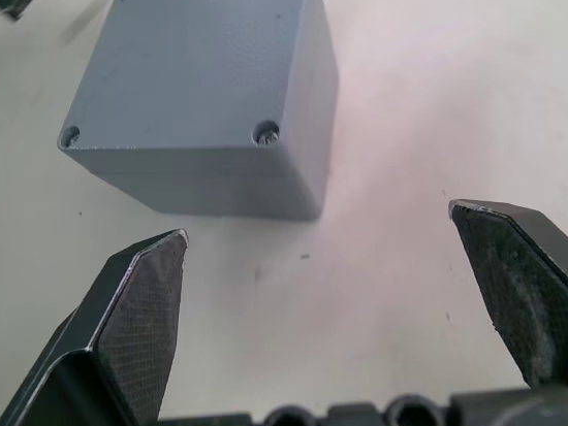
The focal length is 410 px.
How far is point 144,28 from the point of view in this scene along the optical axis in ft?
0.457

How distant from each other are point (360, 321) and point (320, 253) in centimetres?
2.9

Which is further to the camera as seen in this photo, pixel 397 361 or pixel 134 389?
pixel 397 361

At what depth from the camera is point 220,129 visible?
11.4cm

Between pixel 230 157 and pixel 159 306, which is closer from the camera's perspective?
pixel 159 306

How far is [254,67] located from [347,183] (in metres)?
0.064

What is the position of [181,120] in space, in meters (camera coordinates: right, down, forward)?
(-0.030, -0.027, 0.120)

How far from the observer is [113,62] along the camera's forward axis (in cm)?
13.8

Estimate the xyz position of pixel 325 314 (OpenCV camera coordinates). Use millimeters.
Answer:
(15, 36, 146)

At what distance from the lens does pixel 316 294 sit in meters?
0.150

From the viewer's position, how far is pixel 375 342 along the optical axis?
13.8 centimetres

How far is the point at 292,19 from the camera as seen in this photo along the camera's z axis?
0.402 feet

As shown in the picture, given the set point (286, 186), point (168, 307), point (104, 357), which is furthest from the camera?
point (286, 186)

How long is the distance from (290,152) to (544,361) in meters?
0.077

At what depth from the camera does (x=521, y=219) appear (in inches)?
3.01

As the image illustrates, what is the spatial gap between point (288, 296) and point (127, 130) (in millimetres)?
80

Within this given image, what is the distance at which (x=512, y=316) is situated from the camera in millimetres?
78

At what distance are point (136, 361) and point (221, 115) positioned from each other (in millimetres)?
71

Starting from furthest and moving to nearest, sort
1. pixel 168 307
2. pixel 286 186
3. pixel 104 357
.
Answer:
pixel 286 186 → pixel 168 307 → pixel 104 357

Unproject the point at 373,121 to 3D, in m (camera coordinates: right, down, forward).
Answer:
(0.038, -0.039, 0.170)

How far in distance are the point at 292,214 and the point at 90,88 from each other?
83 mm

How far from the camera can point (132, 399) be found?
0.067 meters

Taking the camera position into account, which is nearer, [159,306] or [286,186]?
[159,306]
